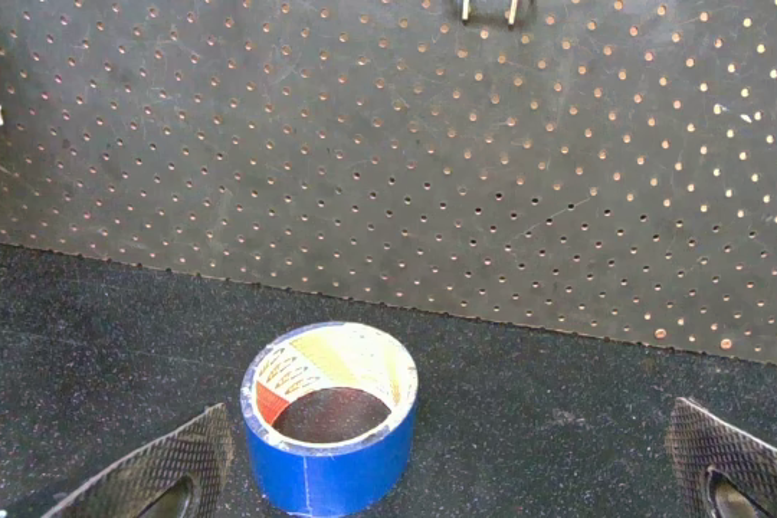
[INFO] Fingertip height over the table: 153 millimeters
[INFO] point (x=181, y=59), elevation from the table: 166 millimeters
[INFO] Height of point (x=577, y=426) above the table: 0 millimeters
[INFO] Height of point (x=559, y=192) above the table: 112 millimeters
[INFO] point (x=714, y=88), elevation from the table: 191 millimeters
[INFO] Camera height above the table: 230 millimeters
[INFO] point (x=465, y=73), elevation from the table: 180 millimeters
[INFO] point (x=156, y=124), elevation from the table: 120 millimeters
